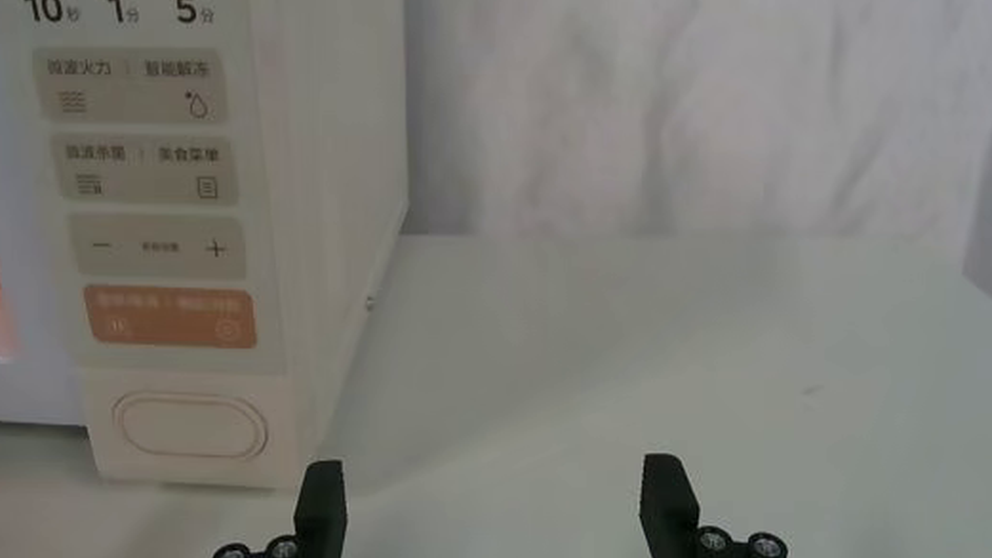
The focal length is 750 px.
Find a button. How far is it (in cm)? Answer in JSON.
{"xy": [174, 425], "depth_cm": 27.4}
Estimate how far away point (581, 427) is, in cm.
34.0
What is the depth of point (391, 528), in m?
0.284
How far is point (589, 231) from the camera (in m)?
0.615
